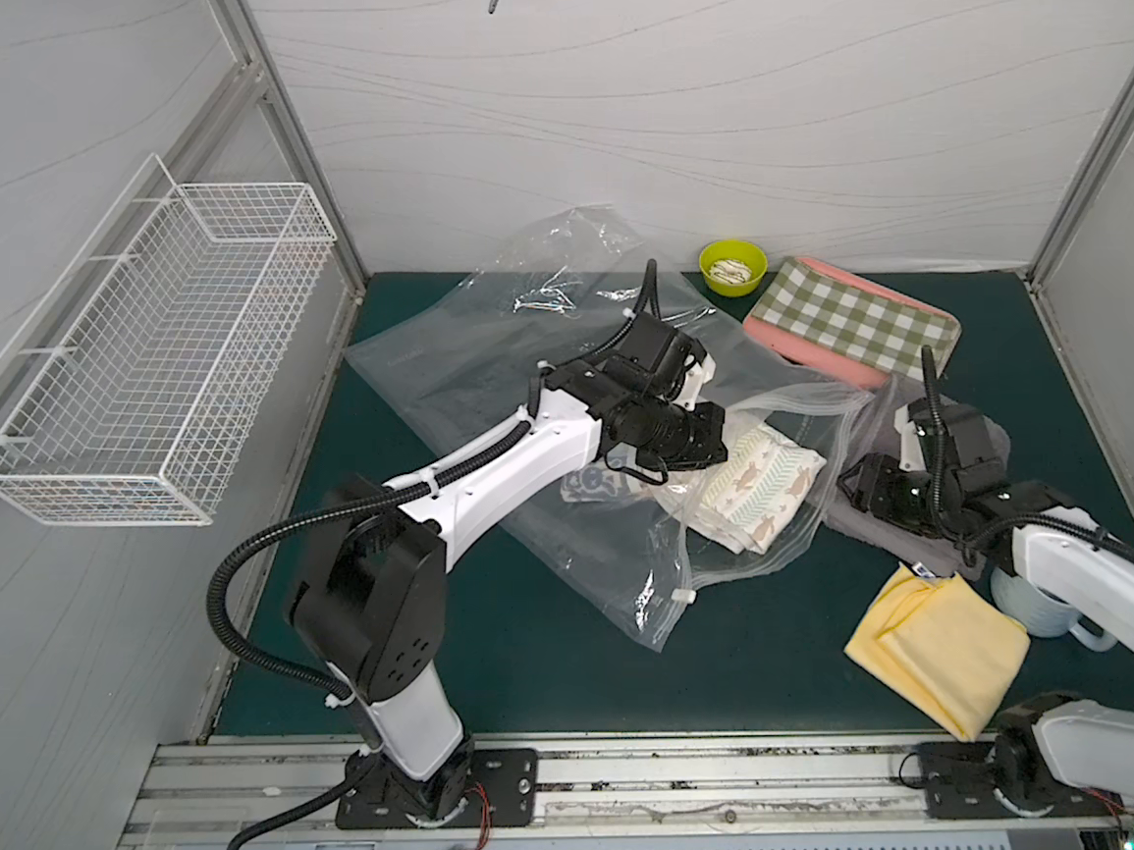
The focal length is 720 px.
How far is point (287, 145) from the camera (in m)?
1.02
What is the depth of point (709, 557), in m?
0.91
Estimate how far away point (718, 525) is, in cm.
92.0
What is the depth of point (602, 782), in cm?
76.7
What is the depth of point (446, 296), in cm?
117.8
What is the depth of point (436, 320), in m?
1.16
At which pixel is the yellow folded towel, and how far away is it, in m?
(945, 645), 0.840 m
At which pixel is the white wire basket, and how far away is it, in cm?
(135, 393), 69.7 cm
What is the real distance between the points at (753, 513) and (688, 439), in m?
0.21
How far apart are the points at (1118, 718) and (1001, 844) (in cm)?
24.3
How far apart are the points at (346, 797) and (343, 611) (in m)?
0.42
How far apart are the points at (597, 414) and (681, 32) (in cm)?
57.5
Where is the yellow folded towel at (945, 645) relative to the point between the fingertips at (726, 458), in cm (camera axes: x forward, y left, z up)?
-0.9, -25.7, -21.7
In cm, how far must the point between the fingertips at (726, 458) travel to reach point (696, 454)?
10.6
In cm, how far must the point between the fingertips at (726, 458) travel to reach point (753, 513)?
11.0
